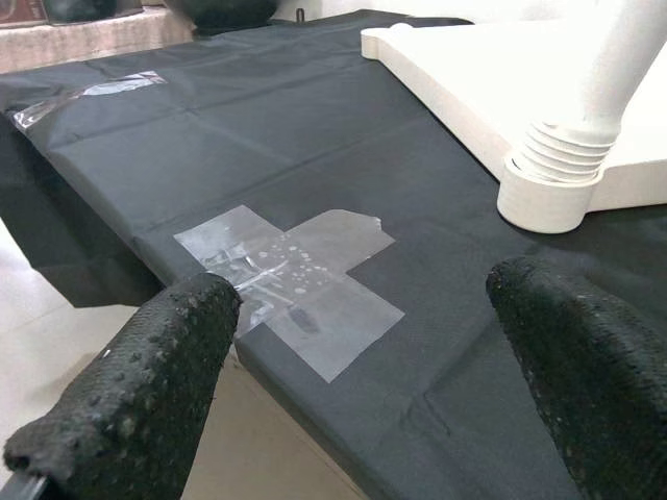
As far as I can tell, pixel [604, 472] is 6.6 centimeters from the camera.
The range from the camera to pixel [246, 53] is 68.3 centimeters.
In camera coordinates, pixel [200, 353] has a depth of 7.9 centimeters.
Depth comparison of pixel [572, 120] and pixel [157, 194]: the farther is pixel [157, 194].
The direct distance between pixel [200, 353] and pixel [572, 120] works out to 24.2 centimeters.
The camera sees pixel [155, 160] at a depth of 38.0 centimeters.
Pixel [419, 308] is at a depth of 21.7 centimeters.
The actual distance between pixel [246, 53] and pixel [419, 308] is close to 61.3 centimeters.
